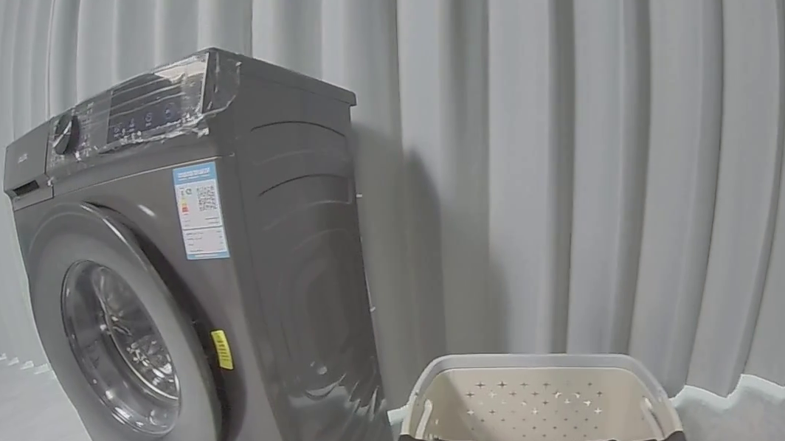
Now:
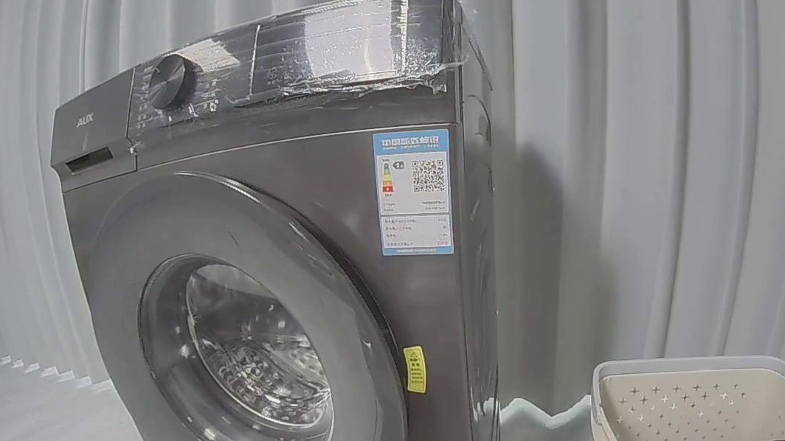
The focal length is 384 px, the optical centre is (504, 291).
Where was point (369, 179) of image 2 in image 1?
[174, 203]
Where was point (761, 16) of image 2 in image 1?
[655, 7]
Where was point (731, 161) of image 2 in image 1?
[614, 157]
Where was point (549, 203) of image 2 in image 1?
[429, 205]
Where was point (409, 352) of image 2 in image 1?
[215, 335]
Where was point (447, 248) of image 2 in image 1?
[224, 254]
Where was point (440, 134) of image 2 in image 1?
[210, 166]
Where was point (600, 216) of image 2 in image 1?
[487, 216]
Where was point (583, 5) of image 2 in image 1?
[458, 13]
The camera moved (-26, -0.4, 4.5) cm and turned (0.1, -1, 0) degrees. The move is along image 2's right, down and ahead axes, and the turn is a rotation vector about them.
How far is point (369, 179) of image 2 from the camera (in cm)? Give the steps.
Match in image 1: (174, 203)
Lens distortion: too large to triangulate
Estimated depth ≈ 32.0 cm
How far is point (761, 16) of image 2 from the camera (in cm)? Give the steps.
Match in image 1: (655, 7)
Lens distortion: too large to triangulate
Estimated depth ≈ 71.9 cm
